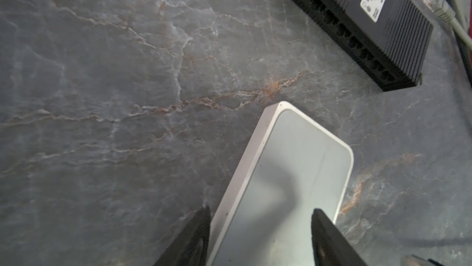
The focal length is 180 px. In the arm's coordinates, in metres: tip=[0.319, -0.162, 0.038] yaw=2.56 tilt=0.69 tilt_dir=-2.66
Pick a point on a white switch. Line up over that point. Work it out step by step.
White switch: at (289, 168)
Spot straight below the gripper: (253, 219)
Offset right in the picture ≈ 0.023 m
Offset up in the picture ≈ 0.025 m
Picture right, in the arm's axes = (cos(yaw), sin(yaw)) = (cos(2.56), sin(2.56)) = (-0.836, 0.549)
Picture up, in the arm's axes = (-sin(yaw), cos(yaw)) = (-0.549, -0.836)
Move = offset right * picture right + offset up * picture up = 0.023 * (-0.836, 0.549) + 0.025 * (-0.549, -0.836) = (-0.033, -0.008) m
New position = tip + move = (0.319, -0.162) + (-0.033, -0.008) = (0.286, -0.170) m
Distance to move = sqrt((-0.033)^2 + (-0.008)^2) = 0.034 m
Lined up already (within 0.02 m)? 0.034 >= 0.02, so no
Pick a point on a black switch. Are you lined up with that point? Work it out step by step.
Black switch: at (357, 22)
Spot straight below the gripper: (253, 219)
Offset right in the picture ≈ 0.081 m
Offset up in the picture ≈ 0.121 m
Picture right, in the arm's axes = (cos(yaw), sin(yaw)) = (cos(2.56), sin(2.56)) = (-0.836, 0.549)
Picture up, in the arm's axes = (-sin(yaw), cos(yaw)) = (-0.549, -0.836)
Move = offset right * picture right + offset up * picture up = 0.081 * (-0.836, 0.549) + 0.121 * (-0.549, -0.836) = (-0.134, -0.057) m
New position = tip + move = (0.319, -0.162) + (-0.134, -0.057) = (0.185, -0.219) m
Distance to move = sqrt((-0.134)^2 + (-0.057)^2) = 0.146 m
Lined up (within 0.02 m)? 0.146 >= 0.02, so no
